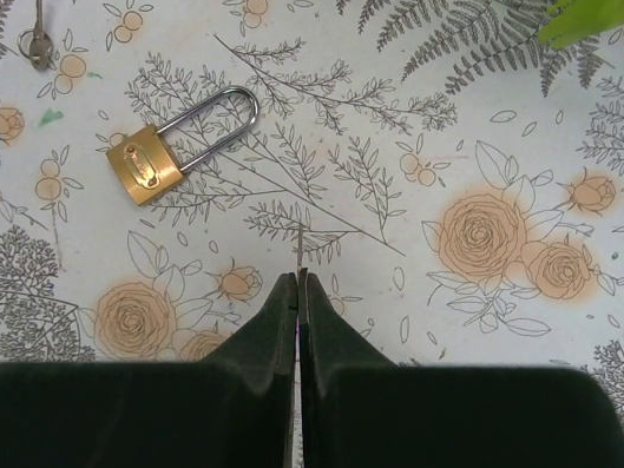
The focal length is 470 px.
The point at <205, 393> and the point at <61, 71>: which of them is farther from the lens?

point at <61, 71>

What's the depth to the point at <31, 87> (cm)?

22.1

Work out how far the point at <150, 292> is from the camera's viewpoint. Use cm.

22.3

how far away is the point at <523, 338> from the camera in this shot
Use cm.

22.1

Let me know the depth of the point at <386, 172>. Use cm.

22.0

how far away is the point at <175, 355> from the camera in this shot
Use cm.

22.4

